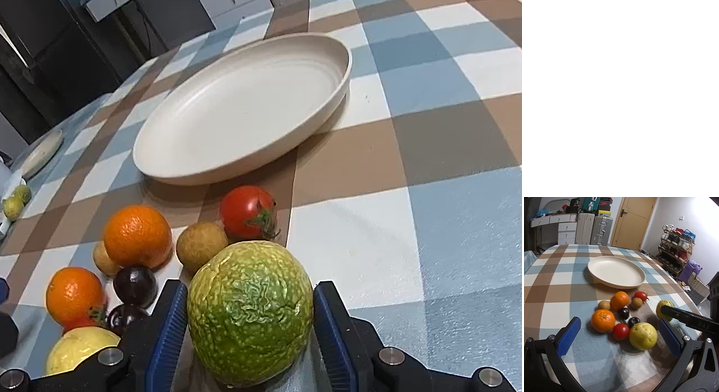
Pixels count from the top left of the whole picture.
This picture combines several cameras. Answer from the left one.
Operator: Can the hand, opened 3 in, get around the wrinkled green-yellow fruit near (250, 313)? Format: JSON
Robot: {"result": true}
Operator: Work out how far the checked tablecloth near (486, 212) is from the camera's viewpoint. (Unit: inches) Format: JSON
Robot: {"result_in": 5.2}
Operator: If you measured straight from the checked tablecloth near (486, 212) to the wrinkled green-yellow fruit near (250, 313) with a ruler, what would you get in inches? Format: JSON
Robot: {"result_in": 4.7}
